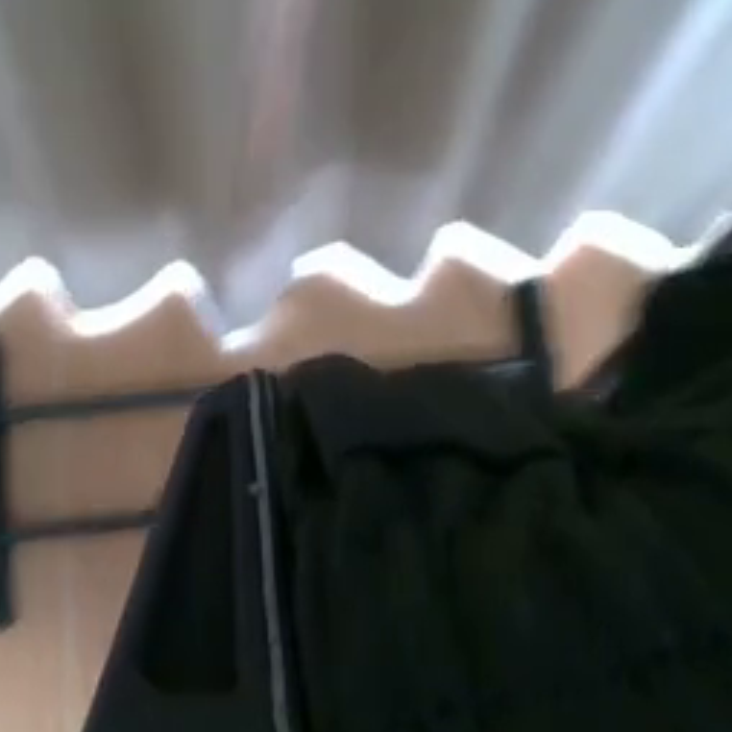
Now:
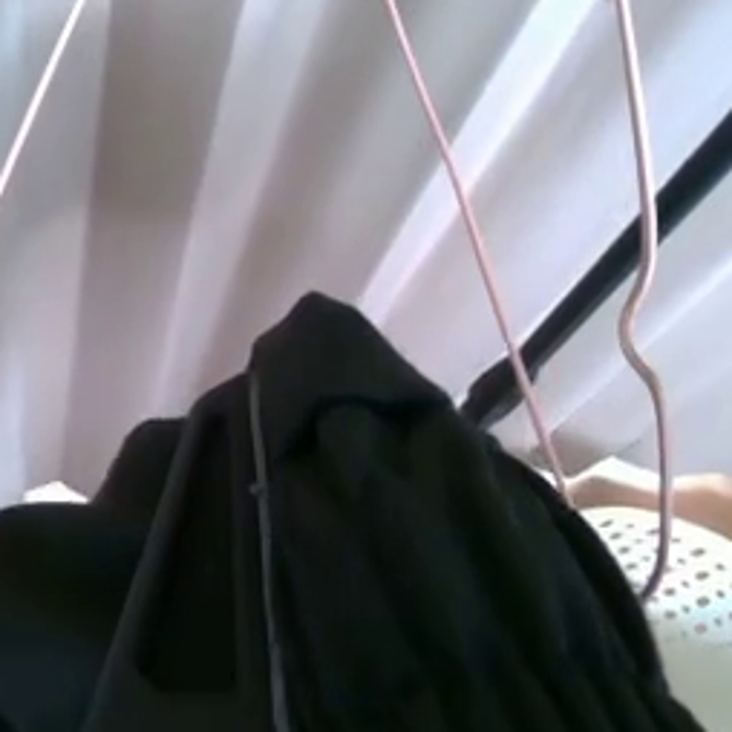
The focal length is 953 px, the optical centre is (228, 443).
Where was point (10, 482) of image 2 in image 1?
[289, 245]
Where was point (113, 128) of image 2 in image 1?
out of view
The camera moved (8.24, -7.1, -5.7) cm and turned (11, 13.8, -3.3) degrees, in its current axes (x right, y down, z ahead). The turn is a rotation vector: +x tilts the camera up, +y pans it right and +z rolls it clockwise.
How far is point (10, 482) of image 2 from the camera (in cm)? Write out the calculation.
Match in image 1: (289, 245)
Lens distortion: small
With the camera's turn undone = (289, 245) rotated by (-11, -13.8, 3.3) degrees = (64, 427)
Disparity in y = 427 - 482 = -55 px
Pixels from centre = 427 - 443 = -16 px
Depth = (focal length · move down - pixels from centre · move ahead) / disparity = (953 · (-7.1) - (-16) · (-5.7)) / (-55) = (-6766.3 - 91.2) / (-55) = -6857.5 / (-55) = 124.7 cm
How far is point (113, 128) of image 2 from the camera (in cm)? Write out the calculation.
Match in image 1: out of view, so can't triangulate
Depth by eye ≈ 78.1 cm
